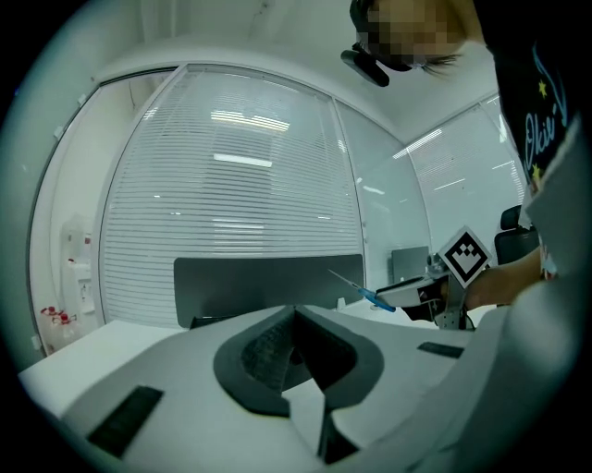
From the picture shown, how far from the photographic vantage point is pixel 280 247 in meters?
0.55

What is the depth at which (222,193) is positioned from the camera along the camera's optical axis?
49.4 cm

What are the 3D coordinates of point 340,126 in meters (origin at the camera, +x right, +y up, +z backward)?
(0.349, 0.806, -0.869)

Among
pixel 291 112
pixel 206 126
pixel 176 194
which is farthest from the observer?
pixel 291 112

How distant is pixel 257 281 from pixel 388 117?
2452 millimetres

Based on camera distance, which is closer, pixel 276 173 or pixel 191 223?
pixel 191 223

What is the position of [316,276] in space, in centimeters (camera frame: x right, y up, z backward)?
(8.9, -17.7, -54.1)

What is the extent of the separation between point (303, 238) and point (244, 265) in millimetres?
272

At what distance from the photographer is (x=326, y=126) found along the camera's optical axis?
0.82 meters

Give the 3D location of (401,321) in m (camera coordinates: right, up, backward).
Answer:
(0.384, -0.317, -0.376)

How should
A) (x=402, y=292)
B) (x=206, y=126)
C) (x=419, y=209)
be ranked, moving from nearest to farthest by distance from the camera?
(x=402, y=292), (x=206, y=126), (x=419, y=209)

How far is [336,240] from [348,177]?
1.333 ft

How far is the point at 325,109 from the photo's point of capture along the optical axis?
0.87m

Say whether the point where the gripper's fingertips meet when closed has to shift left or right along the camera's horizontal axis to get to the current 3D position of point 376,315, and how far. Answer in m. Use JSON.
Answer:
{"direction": "right", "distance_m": 0.316}

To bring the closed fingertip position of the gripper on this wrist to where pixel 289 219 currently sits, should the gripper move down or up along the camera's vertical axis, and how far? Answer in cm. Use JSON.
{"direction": "up", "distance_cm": 11.1}

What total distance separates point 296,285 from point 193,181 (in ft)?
1.85

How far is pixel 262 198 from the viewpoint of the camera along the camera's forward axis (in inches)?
21.88

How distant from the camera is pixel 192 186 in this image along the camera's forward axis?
1.479ft

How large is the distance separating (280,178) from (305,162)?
187 mm

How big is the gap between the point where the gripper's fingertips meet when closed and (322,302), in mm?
498

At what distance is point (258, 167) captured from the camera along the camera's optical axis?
0.57m

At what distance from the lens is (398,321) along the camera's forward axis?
0.38 metres

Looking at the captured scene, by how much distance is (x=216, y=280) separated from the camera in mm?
400

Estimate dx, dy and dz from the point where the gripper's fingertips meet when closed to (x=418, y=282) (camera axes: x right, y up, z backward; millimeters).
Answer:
(198, -29, -69)

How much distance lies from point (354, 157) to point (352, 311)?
928 mm

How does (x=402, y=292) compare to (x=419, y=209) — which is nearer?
(x=402, y=292)
